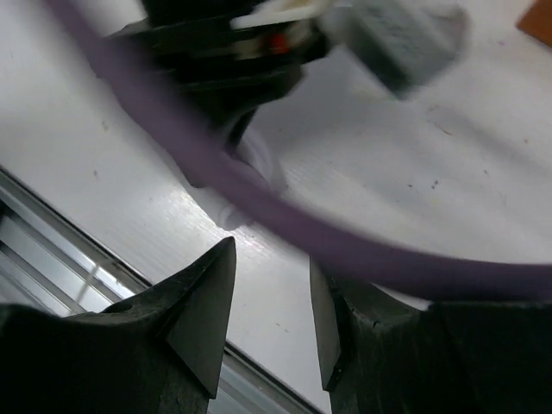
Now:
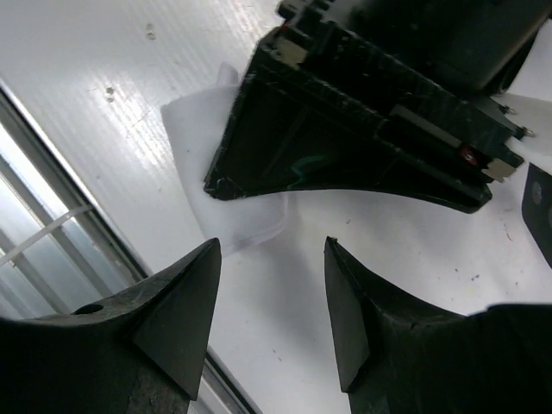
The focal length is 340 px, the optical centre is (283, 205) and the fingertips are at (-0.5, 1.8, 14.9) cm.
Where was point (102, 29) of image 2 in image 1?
[80, 139]
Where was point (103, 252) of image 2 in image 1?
[129, 288]
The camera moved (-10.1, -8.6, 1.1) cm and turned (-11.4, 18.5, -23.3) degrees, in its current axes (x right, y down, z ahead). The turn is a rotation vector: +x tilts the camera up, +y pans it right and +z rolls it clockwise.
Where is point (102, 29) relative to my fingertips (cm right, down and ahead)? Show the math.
Same point in image 1: (80, 139)
Lens distortion: small
Without the rotation = (80, 139) rotated by (11.4, -18.5, 23.3) degrees = (-60, -106)
Shift in x = -60 − 102 = -162 px
Pixels from centre = -60 − 283 = -343 px
Depth = (focal length × move right − pixels from centre × move ahead) / shift = (340 × (-10.1) − (-343) × 1.1) / (-162) = (-3434 − (-377.3)) / (-162) = -3056.7 / (-162) = 18.9 cm
Right of the camera = (x − centre x) × depth / focal length = (102 − 283) × 18.9 / 340 = -10.1 cm
Down from the camera = (y − centre y) × depth / focal length = (29 − 205) × 18.9 / 340 = -9.8 cm
Offset = (right, down, depth) − fingertips = (-10.1, -9.8, 18.9) − (-0.5, 1.8, 14.9) = (-9.6, -11.6, 4.0) cm
Between the fingers? no
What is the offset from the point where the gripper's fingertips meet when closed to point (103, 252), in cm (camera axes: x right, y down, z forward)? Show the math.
Same point in image 1: (129, 288)
Lens distortion: small
Without the rotation = (129, 288) rotated by (11.4, -18.5, 23.3) degrees = (-40, 123)
Shift in x = -40 − 103 = -143 px
Pixels from centre = -40 − 283 = -323 px
Depth = (focal length × move right − pixels from centre × move ahead) / shift = (340 × (-10.1) − (-323) × 1.1) / (-143) = (-3434 − (-355.3)) / (-143) = -3078.7 / (-143) = 21.5 cm
Right of the camera = (x − centre x) × depth / focal length = (103 − 283) × 21.5 / 340 = -11.4 cm
Down from the camera = (y − centre y) × depth / focal length = (252 − 205) × 21.5 / 340 = 3.0 cm
Offset = (right, down, depth) − fingertips = (-11.4, 3.0, 21.5) − (-0.5, 1.8, 14.9) = (-10.9, 1.2, 6.6) cm
Between the fingers? no
